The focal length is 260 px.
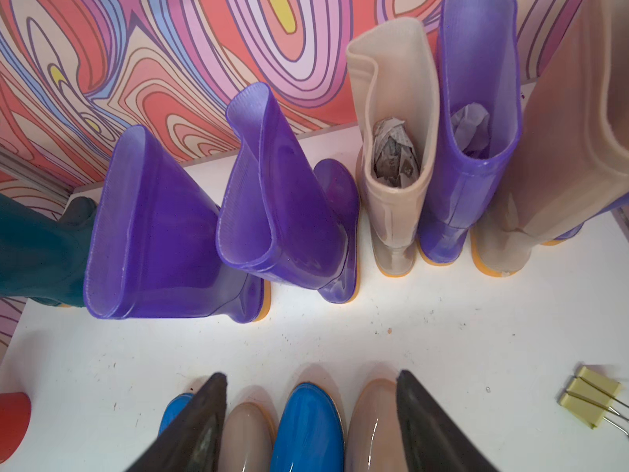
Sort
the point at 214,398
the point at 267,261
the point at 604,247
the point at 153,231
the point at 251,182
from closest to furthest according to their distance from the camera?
the point at 214,398 → the point at 267,261 → the point at 251,182 → the point at 153,231 → the point at 604,247

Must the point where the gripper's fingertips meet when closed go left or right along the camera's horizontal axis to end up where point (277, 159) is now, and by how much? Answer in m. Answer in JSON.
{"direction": "left", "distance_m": 0.030}

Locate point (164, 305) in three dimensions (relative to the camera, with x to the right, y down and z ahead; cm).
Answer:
(-13.1, 5.6, 23.1)

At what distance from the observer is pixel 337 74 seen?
1.646ft

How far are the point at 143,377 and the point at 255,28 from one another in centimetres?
58.2

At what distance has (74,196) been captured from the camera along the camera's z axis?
71.6 centimetres

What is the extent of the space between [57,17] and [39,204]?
0.50 m

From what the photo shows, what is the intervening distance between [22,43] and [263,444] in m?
0.71

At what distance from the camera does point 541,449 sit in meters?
0.30

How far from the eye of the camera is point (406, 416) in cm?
8.8

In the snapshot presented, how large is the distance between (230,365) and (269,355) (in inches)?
2.64

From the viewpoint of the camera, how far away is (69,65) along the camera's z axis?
0.47m

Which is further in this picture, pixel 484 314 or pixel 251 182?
pixel 484 314

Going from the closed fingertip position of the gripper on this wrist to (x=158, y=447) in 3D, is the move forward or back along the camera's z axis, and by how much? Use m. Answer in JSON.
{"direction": "back", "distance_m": 0.033}

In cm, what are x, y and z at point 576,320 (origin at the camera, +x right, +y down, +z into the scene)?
(32.8, 9.9, 33.3)

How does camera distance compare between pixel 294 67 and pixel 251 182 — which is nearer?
pixel 251 182

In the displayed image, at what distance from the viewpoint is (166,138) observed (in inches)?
24.27

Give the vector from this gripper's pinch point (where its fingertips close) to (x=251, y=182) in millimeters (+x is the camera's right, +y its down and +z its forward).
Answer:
(-48, -89, 107)

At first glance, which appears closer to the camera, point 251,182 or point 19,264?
point 251,182

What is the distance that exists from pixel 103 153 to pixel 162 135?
173 millimetres

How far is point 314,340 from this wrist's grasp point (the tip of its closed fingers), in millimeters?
325

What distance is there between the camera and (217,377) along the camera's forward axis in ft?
0.30

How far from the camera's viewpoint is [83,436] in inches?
17.26

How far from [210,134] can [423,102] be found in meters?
0.53

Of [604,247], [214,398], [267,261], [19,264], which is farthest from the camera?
[19,264]

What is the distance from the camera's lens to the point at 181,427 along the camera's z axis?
67 mm

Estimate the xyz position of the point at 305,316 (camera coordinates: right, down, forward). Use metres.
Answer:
(-0.015, 0.120, 0.423)
